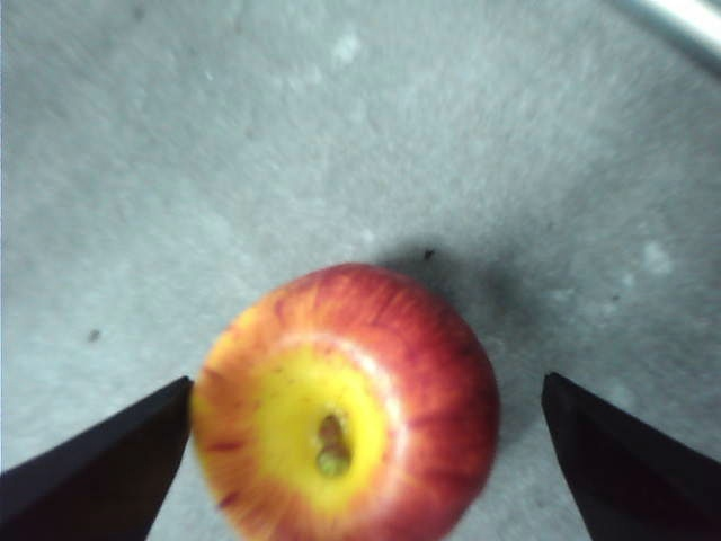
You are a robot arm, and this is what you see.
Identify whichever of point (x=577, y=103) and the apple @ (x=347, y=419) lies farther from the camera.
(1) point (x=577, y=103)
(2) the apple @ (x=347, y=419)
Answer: 1
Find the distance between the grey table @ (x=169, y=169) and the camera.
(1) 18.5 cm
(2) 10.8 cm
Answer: 1
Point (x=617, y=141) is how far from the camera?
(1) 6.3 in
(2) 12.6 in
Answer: 1
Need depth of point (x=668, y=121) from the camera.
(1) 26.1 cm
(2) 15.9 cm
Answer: 2
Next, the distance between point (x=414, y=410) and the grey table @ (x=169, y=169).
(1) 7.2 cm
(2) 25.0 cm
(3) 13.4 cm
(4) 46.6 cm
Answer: 3
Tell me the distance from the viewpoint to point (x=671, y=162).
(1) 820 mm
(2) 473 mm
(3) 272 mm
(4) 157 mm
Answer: 4
